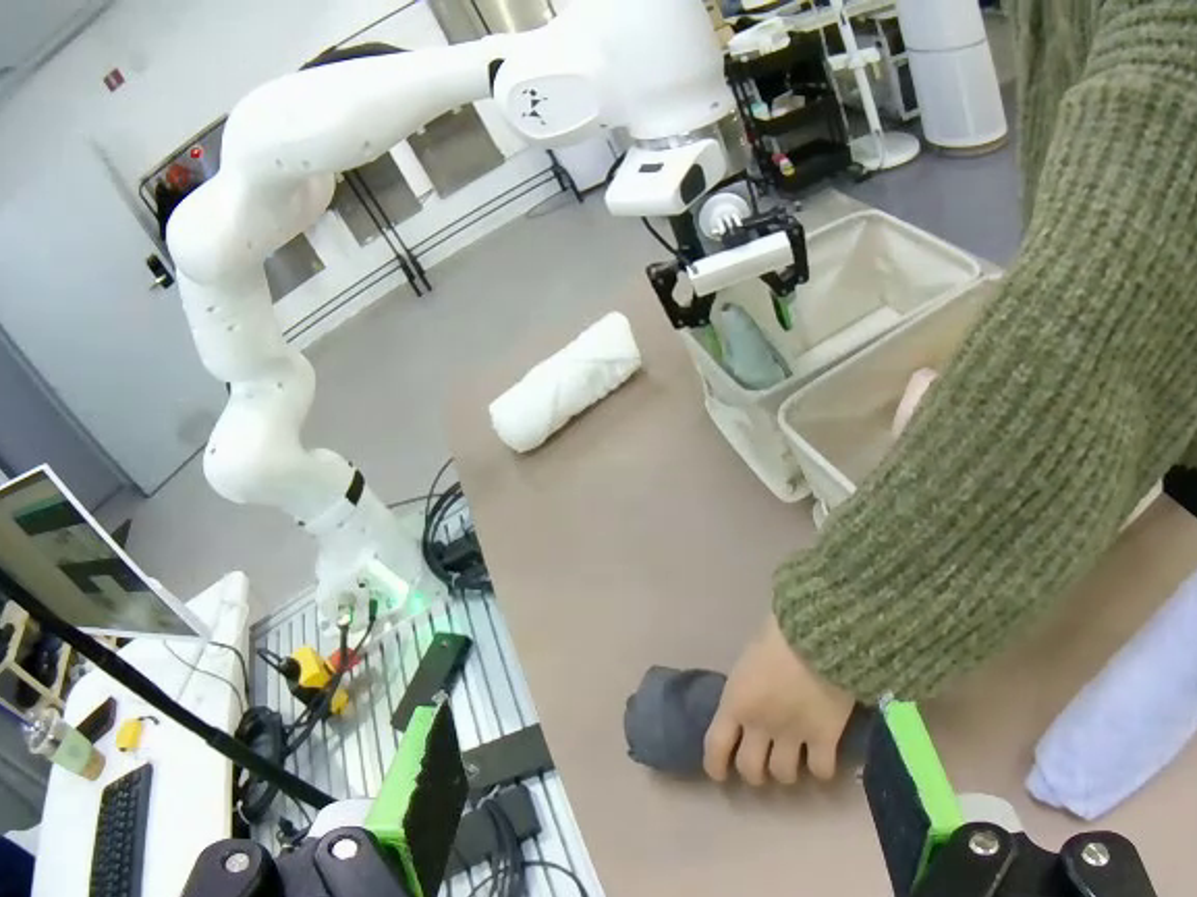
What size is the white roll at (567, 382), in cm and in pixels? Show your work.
True span ≈ 21.3 cm
Endpoints: (498, 435), (631, 336)
Apparent span = √((631 − 498)² + (435 − 336)²) = 166 px
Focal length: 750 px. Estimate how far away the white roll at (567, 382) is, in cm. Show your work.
Distance = focal length × true span / apparent span = 750 × 21.3 / 166 = 96.2 cm
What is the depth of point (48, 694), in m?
2.215
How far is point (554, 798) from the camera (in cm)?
77.9
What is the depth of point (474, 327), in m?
3.448
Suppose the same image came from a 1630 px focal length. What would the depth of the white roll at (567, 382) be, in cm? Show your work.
Distance = focal length × true span / apparent span = 1630 × 21.3 / 166 = 209.2 cm
